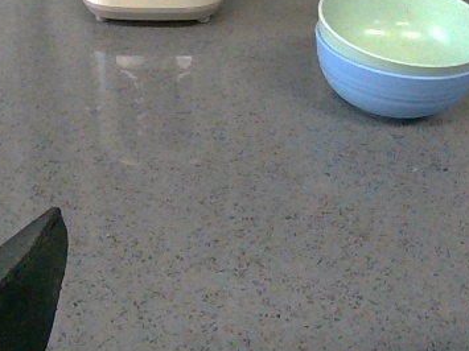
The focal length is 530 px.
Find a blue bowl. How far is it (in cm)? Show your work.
Position in the image: (381, 93)
Edges: (319, 63), (466, 93)
Size in the image = sqrt((466 - 319)^2 + (93 - 63)^2) = 150 px
Real size ≈ 11.5 cm
Distance = focal length * real size / size in the image = 530 * 11.5 / 150 = 40.6 cm
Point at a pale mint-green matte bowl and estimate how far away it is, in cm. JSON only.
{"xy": [398, 27], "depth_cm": 48.9}
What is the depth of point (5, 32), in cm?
53.9
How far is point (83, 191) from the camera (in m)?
0.339
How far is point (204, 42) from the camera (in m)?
0.531
